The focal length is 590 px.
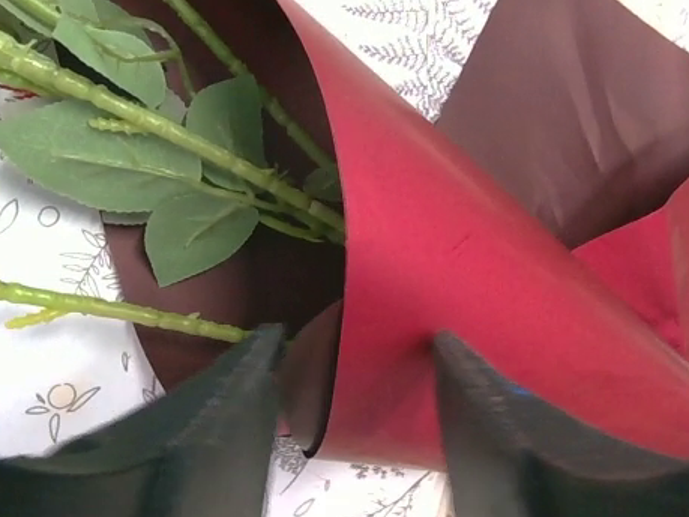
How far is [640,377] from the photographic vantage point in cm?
19.7

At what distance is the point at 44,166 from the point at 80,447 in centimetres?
10.8

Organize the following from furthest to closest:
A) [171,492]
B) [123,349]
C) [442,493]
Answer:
[442,493], [123,349], [171,492]

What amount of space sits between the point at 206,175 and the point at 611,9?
256 mm

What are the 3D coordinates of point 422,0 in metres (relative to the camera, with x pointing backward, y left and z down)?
(-0.265, -0.035, -0.116)

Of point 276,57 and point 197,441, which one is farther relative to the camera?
point 276,57

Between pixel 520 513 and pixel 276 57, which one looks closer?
pixel 520 513

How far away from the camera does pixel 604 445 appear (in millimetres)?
75

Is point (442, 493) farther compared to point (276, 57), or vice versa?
point (442, 493)

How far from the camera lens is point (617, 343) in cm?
19.0

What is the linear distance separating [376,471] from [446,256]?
0.116 m

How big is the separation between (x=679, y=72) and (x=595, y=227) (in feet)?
0.322

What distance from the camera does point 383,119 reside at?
5.56 inches

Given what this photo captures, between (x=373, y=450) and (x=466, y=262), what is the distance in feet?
0.194

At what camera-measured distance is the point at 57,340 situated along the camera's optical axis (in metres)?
0.182

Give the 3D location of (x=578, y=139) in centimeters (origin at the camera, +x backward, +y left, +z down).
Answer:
(-30.2, -12.2, -6.2)

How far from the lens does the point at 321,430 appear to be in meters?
0.151

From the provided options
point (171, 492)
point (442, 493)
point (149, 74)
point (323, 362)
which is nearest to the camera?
point (171, 492)

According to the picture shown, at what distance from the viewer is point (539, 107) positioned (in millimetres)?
291

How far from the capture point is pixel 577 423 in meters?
0.084

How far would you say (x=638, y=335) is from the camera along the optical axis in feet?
0.661

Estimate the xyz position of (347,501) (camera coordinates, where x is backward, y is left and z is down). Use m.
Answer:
(-0.219, -0.001, 0.091)

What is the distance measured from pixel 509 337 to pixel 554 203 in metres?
0.148
